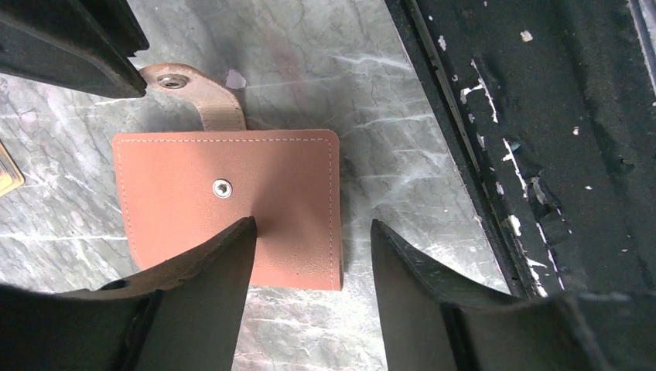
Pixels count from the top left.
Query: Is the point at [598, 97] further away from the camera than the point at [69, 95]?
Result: No
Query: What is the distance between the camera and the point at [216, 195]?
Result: That's 15.0 centimetres.
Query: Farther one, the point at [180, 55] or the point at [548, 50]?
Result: It would be the point at [180, 55].
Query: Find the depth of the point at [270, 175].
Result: I'd estimate 14.4 centimetres.
